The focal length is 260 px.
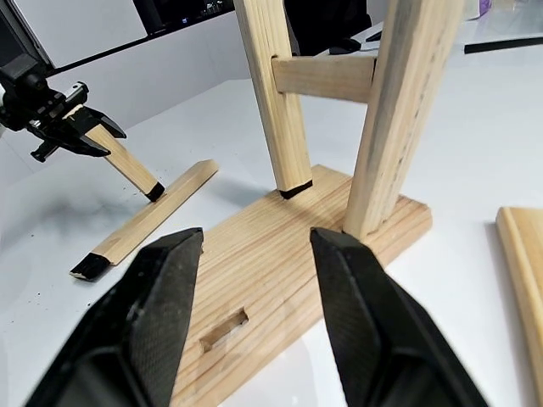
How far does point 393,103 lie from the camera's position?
12.9cm

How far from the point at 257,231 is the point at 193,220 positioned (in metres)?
0.120

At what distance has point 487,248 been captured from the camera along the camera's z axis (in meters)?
0.189

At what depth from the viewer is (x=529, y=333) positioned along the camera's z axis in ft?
0.449

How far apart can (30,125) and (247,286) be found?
0.318 metres

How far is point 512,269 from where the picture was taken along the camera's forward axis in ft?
0.543

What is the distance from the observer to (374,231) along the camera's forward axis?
19.6 cm

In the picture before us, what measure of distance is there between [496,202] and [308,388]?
0.214 m

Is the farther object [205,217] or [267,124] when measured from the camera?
[205,217]

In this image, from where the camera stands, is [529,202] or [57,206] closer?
[529,202]

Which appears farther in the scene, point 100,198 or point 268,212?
point 100,198

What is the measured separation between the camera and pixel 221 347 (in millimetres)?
163

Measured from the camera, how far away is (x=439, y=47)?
0.371ft

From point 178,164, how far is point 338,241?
0.440 m

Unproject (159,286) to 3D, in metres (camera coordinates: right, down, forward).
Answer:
(-0.027, 0.017, 0.065)

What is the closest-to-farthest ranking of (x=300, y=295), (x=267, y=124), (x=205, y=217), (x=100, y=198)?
(x=300, y=295) < (x=267, y=124) < (x=205, y=217) < (x=100, y=198)

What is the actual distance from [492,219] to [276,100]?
200 mm

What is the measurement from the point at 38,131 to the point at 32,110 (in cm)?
2.5

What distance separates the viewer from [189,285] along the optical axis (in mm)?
88

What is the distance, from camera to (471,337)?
15.1 cm

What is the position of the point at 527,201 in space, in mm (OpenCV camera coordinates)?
(213, -14, 208)

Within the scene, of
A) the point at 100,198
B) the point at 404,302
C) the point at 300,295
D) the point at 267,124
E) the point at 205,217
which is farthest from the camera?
the point at 100,198

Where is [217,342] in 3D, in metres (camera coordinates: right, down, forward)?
(-0.032, 0.080, 0.166)
